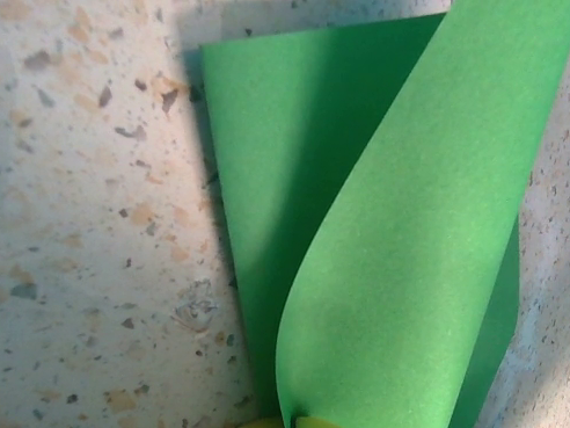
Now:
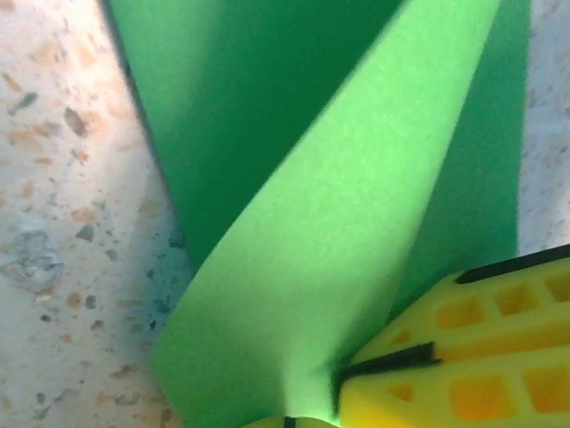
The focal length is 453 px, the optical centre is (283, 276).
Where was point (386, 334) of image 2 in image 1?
moved
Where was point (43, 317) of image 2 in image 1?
[197, 352]
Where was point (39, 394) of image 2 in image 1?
[184, 420]
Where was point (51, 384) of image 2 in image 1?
[193, 411]
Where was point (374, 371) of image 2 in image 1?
moved
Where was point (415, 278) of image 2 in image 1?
moved
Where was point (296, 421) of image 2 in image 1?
on the gripper
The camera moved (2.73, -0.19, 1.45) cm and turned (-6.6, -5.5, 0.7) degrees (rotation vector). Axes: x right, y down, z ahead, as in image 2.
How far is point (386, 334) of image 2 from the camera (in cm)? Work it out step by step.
In image 1: it moved, so can't triangulate
Depth ≈ 10.4 cm
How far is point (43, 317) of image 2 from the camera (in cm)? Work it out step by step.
In image 1: (197, 352)
Lens distortion: small
With the camera's turn undone = (197, 352) rotated by (6.6, 5.5, -0.7) degrees = (243, 299)
Parallax in x = 243 - 43 = 200 px
Pixels from centre = 243 - 283 = -40 px
Depth = (focal length · move right - pixels from centre · move ahead) / parallax = (453 · 2.73 - (-40) · 1.45) / 200 = (1236.69 - (-58)) / 200 = 1294.69 / 200 = 6.5 cm
